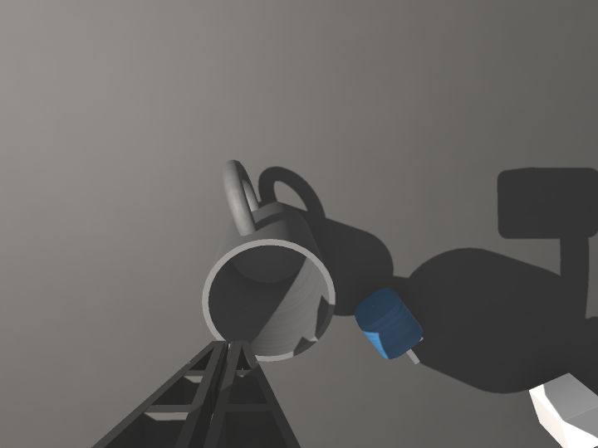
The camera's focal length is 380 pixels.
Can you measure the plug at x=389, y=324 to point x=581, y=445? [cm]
about 20.2 cm

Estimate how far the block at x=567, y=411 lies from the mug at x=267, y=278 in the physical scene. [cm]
about 26.5 cm

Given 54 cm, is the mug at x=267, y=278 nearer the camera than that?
yes

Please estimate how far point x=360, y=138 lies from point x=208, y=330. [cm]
about 18.7 cm

